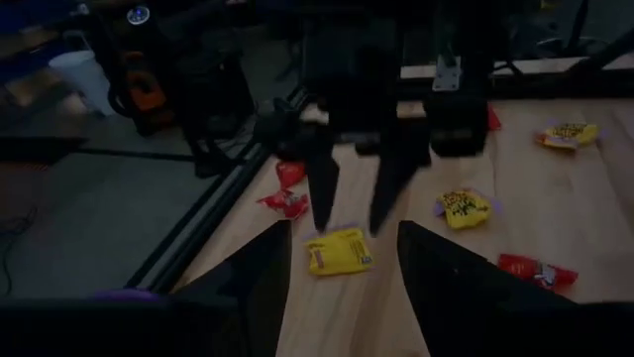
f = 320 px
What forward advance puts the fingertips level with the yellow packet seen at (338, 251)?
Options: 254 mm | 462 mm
254 mm
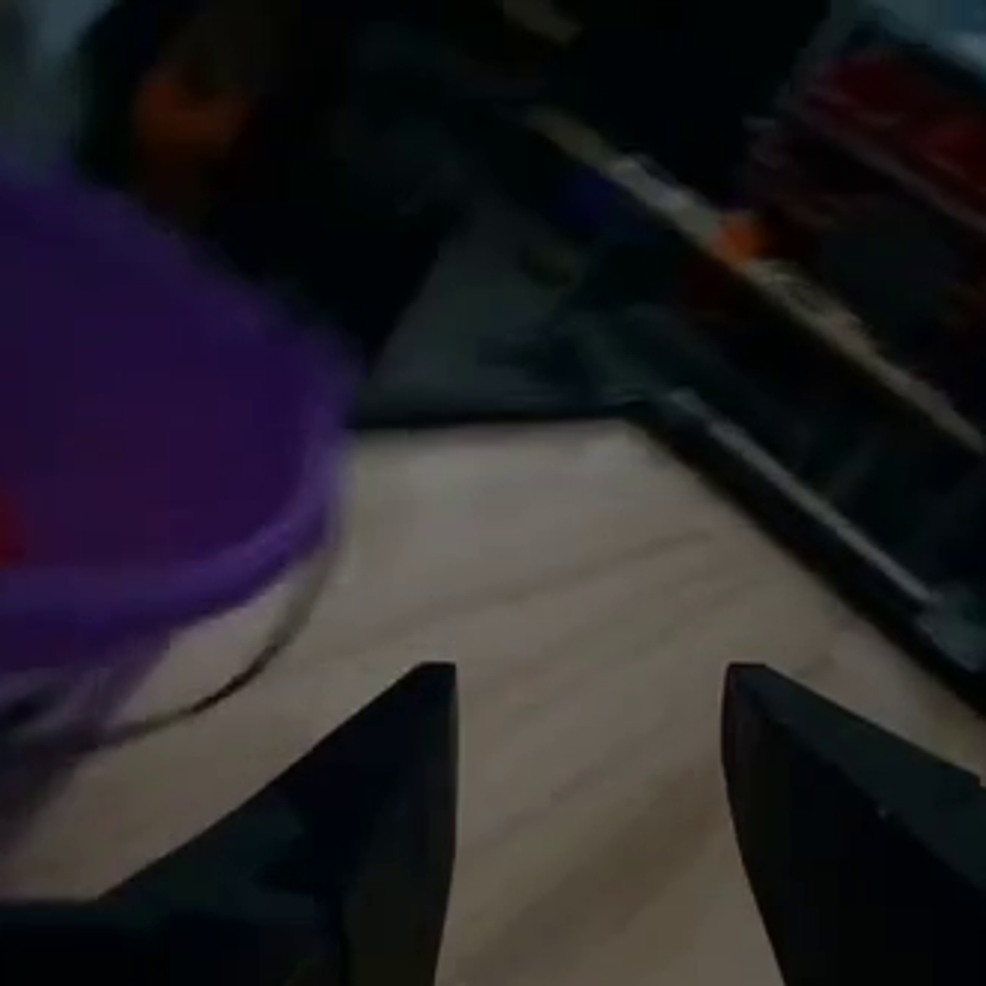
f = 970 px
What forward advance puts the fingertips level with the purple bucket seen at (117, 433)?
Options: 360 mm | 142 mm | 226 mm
142 mm
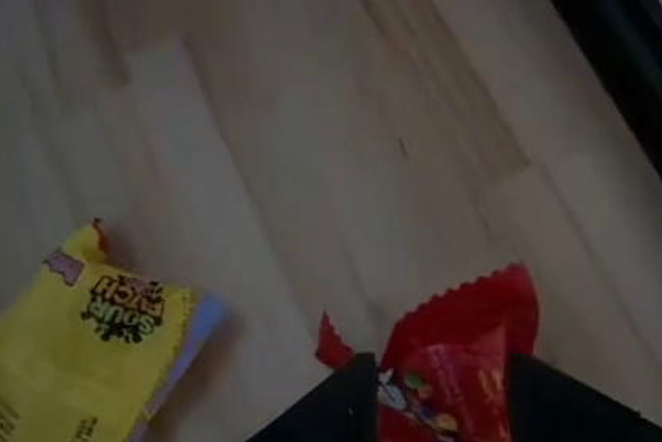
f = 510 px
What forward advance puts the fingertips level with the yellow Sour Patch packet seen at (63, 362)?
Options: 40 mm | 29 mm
40 mm
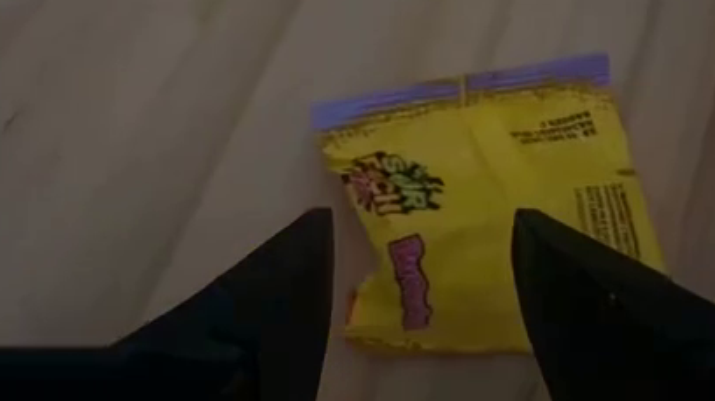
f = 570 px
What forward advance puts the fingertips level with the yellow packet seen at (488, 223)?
21 mm.
